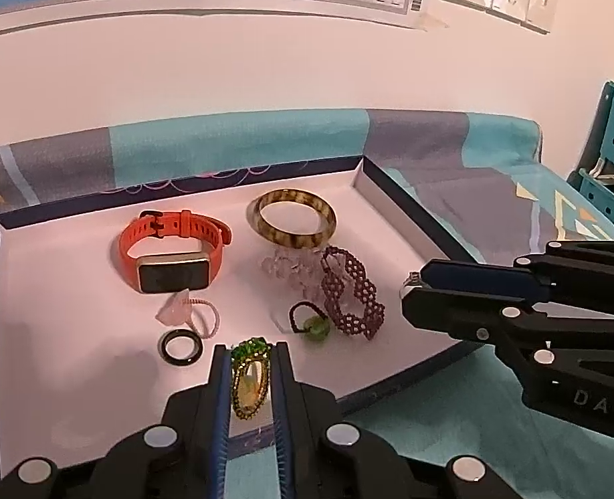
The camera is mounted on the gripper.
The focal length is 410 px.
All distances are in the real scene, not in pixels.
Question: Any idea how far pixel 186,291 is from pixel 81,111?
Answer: That's roughly 18.4 centimetres.

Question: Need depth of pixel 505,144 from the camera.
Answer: Somewhere near 54.7 centimetres.

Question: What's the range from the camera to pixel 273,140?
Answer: Depth: 36.6 centimetres.

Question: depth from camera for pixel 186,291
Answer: 22.5 centimetres or so.

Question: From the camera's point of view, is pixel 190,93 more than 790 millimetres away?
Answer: No.

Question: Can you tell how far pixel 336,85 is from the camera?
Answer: The depth is 38.6 centimetres.

